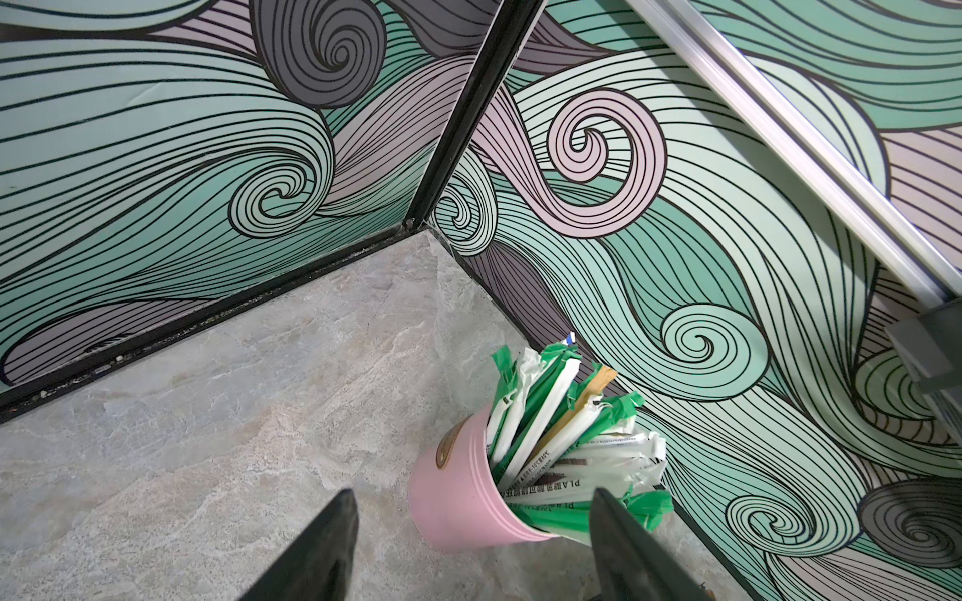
side-to-side offset of the pink cup at <462, 516> from fingertips
Probably 0.7 centimeters left.
Suppose you drive the end effector forward by 7 centimeters. Would you still come up short of the pink cup at <462, 516>? Reply YES or NO.
YES.
